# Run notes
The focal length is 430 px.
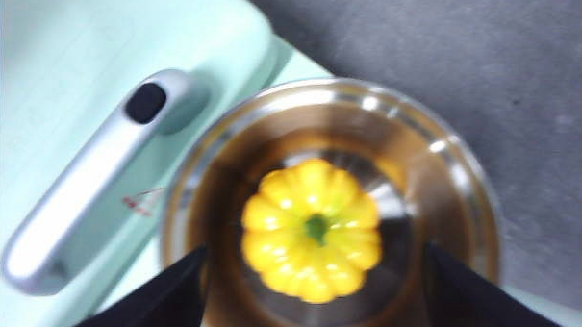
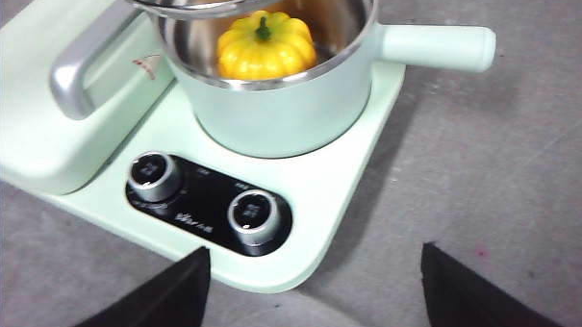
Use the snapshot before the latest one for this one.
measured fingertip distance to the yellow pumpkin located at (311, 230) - 4.2 inches
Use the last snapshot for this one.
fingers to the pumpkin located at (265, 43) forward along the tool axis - 9.4 inches
